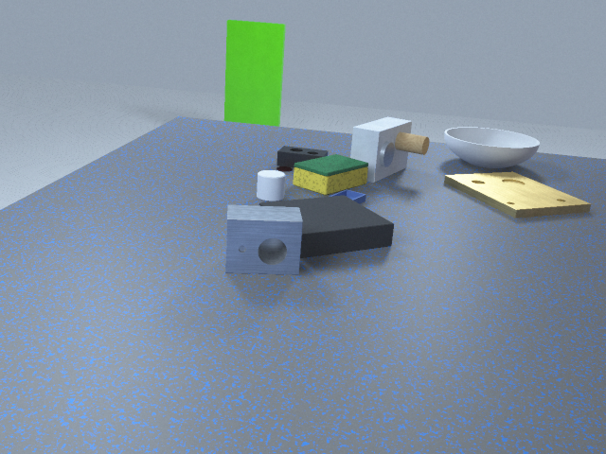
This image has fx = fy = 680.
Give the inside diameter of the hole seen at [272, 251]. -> ~3.0 cm
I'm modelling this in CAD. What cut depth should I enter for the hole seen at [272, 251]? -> ~3.1 cm
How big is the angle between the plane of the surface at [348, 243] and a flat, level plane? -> ~90 degrees
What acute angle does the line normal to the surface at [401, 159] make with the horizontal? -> ~0 degrees
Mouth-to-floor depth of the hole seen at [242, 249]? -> ~0.4 cm
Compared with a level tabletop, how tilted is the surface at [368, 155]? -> ~90 degrees
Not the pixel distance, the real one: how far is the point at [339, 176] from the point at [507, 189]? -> ~25.8 cm
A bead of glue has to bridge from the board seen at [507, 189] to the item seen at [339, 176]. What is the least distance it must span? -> ~13.4 cm
